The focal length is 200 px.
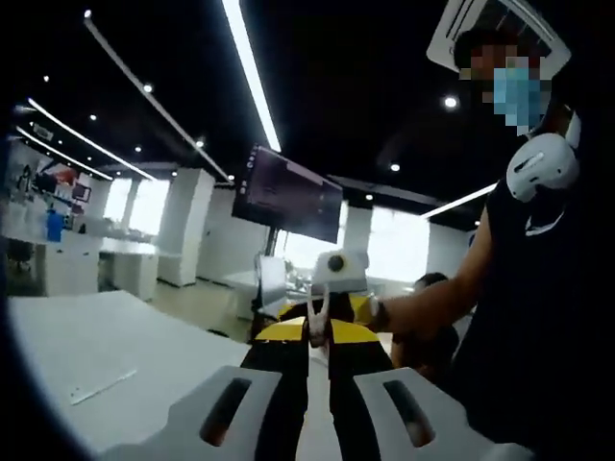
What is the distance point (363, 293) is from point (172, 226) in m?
4.59

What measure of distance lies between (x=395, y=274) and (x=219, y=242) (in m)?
4.28

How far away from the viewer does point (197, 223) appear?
4.01 metres

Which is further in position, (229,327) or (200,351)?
(229,327)

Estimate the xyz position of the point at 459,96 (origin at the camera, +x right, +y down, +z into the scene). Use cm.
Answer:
(160.4, -151.0, 141.8)

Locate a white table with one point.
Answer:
(86, 347)

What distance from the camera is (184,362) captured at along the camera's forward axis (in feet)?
1.49

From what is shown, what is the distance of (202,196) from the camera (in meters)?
4.05

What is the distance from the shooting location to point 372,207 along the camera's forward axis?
4.77m

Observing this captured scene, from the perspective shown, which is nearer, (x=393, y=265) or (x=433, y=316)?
(x=433, y=316)

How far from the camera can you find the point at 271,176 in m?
0.87

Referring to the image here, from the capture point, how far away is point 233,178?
4.55m

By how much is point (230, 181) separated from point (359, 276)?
16.499 ft

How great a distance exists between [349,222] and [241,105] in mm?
3414

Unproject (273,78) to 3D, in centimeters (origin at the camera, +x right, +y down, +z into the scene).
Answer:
(-47.9, -177.5, 179.6)

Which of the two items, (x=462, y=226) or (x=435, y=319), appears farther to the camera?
(x=462, y=226)

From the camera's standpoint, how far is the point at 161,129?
2.52m

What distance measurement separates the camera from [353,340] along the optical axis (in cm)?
8.4
